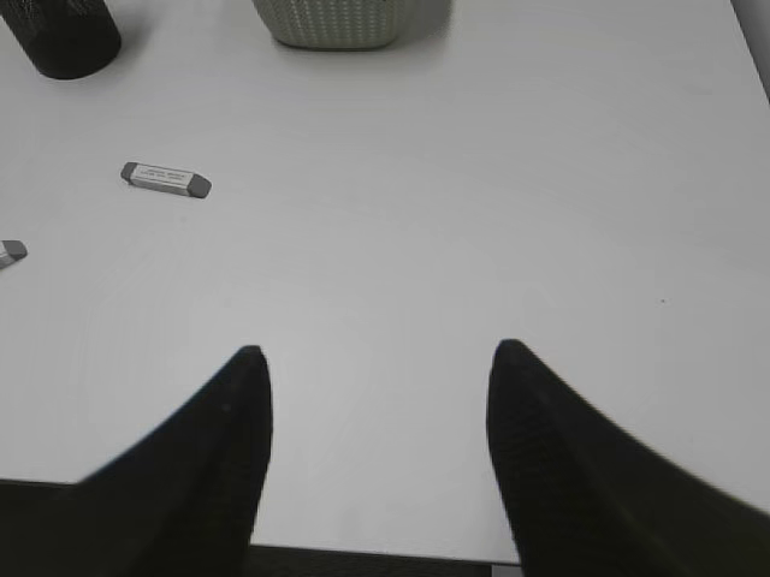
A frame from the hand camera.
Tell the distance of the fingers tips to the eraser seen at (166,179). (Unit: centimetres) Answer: 36.9
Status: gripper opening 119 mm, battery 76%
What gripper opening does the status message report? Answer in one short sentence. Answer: The reported gripper opening is 119 mm.
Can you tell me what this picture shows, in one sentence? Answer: A black-and-white view past two dark gripper fingers shows a pale tabletop with a woven-textured container and a dark round container at the far edge, and two small dark-ended bars with light middles on the left.
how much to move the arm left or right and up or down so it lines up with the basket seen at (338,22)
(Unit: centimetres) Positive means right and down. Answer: -2.7, -5.4
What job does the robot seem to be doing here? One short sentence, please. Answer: It may be about to pick up the small bars on the table, but the gripper is empty so the exact task isn't clear.
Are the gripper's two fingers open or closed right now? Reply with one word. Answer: Open
